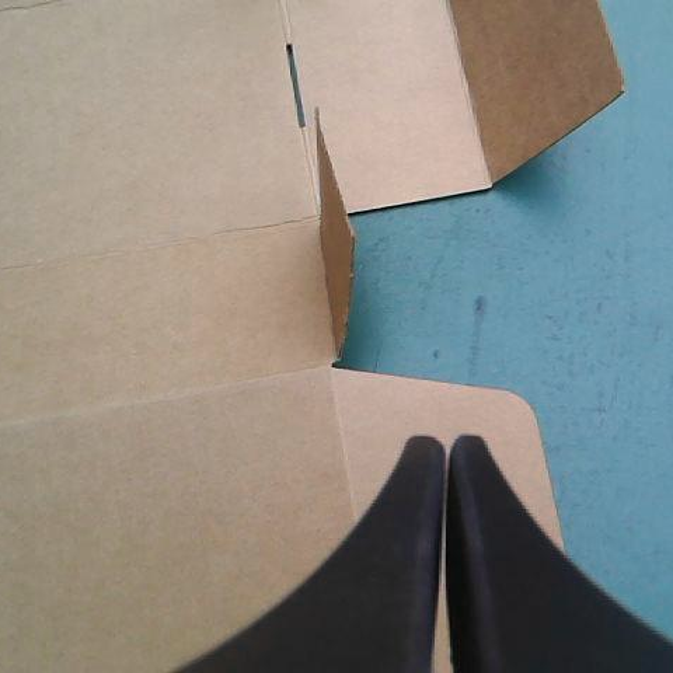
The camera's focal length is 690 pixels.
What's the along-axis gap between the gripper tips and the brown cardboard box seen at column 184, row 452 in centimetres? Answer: Roughly 21.0 cm
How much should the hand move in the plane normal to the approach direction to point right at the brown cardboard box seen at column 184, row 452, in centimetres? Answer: Left 13.4 cm, down 12.8 cm
